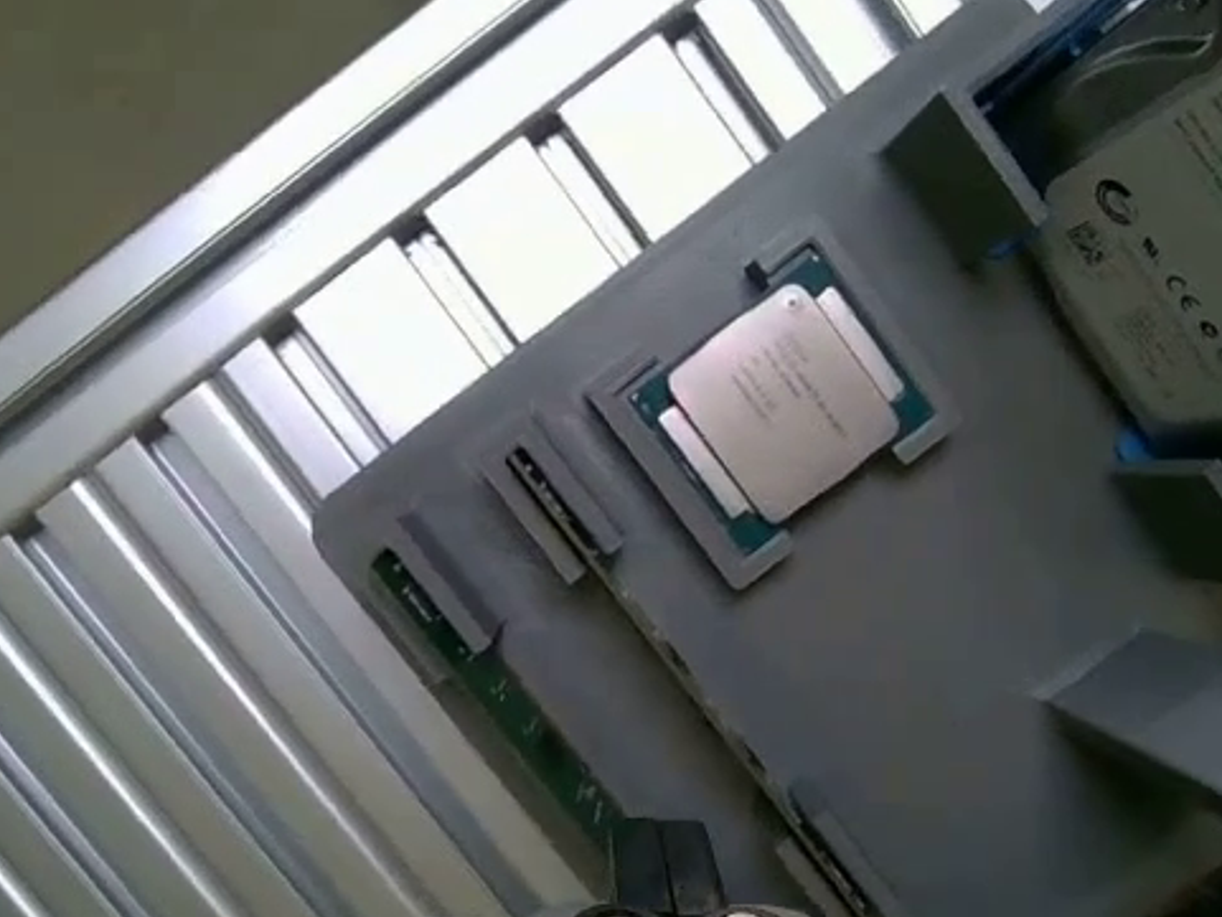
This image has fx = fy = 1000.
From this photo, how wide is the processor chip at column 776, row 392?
38 millimeters
